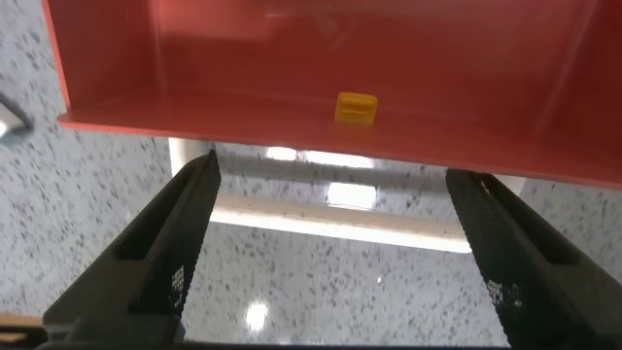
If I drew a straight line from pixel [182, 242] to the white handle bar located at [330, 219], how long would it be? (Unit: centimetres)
8.9
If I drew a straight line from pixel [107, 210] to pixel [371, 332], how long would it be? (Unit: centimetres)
19.3
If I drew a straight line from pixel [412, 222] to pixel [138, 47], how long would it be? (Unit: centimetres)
15.7
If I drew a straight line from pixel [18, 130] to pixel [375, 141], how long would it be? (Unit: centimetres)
18.9
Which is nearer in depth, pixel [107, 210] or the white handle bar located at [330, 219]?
white handle bar located at [330, 219]
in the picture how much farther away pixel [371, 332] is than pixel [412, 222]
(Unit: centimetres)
5.0
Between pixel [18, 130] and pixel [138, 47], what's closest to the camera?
pixel [138, 47]
